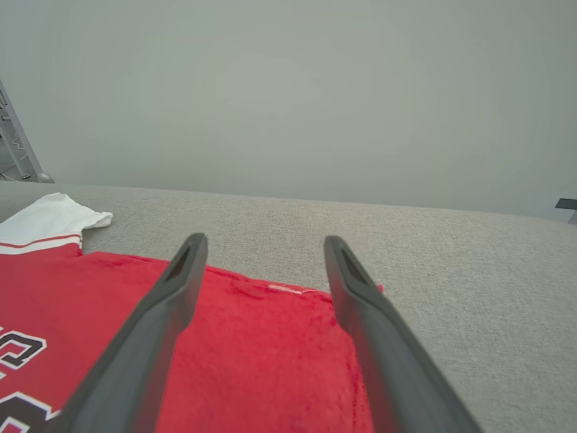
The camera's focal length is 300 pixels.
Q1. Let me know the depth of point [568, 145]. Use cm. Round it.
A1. 50 cm.

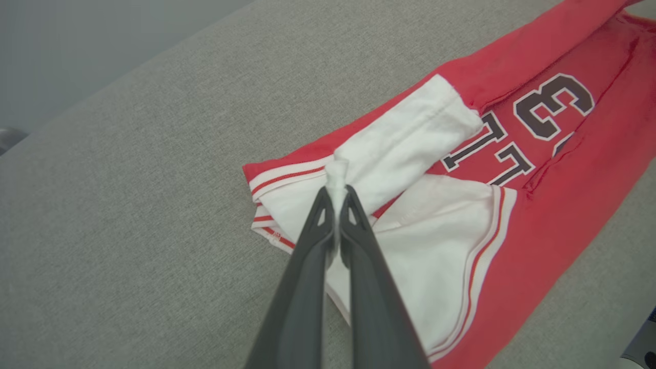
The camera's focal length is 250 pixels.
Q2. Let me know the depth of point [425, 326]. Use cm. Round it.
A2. 15 cm.

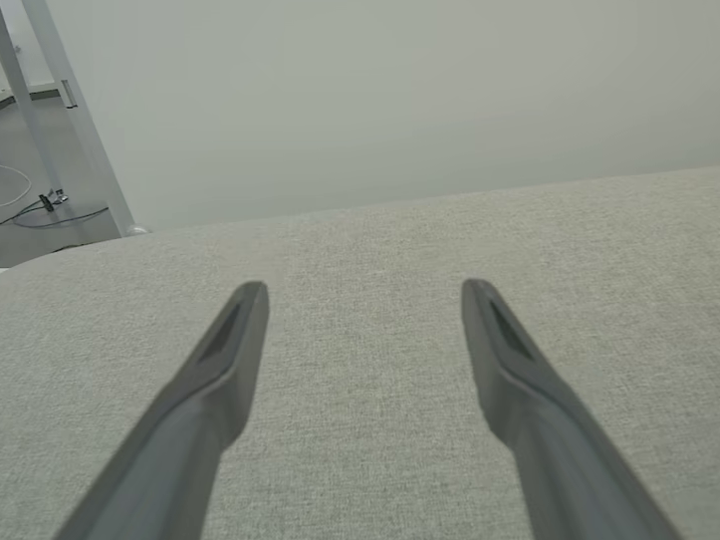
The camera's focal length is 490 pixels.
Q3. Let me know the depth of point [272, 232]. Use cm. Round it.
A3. 40 cm.

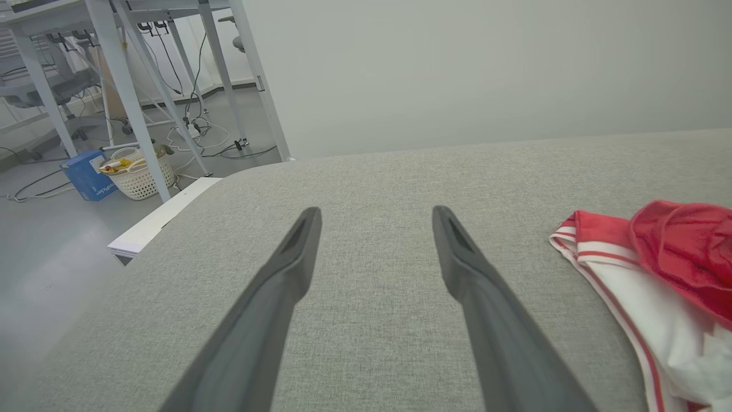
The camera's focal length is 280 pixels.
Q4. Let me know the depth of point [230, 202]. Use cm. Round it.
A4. 39 cm.

